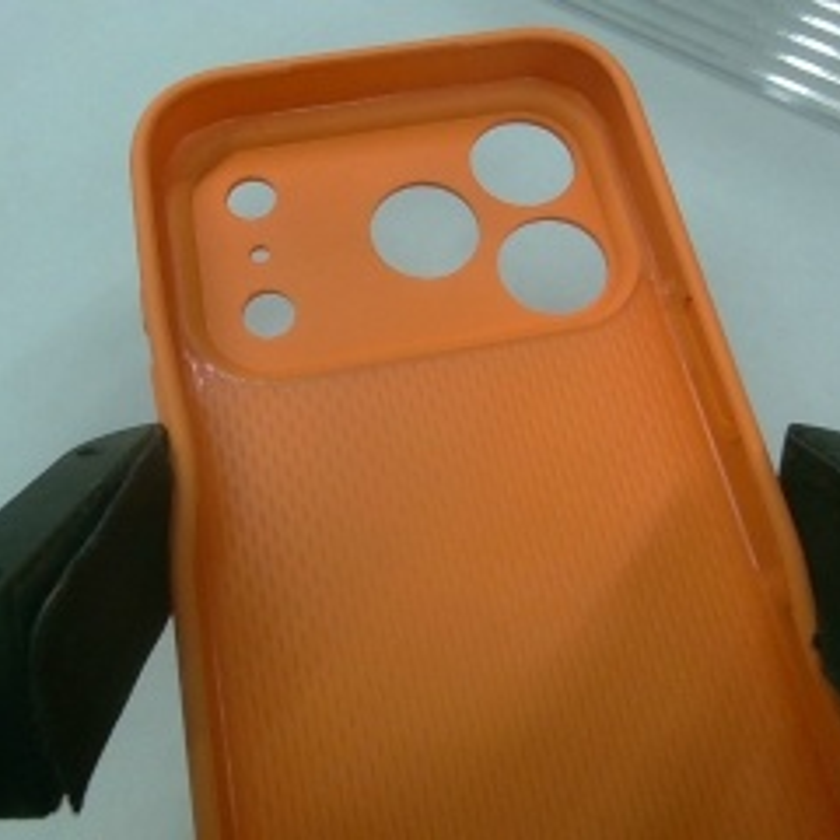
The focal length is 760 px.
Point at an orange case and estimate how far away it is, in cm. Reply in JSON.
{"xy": [495, 603], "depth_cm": 9.0}
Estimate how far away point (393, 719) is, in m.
0.09
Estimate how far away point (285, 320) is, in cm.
10.3
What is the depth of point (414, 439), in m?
0.10
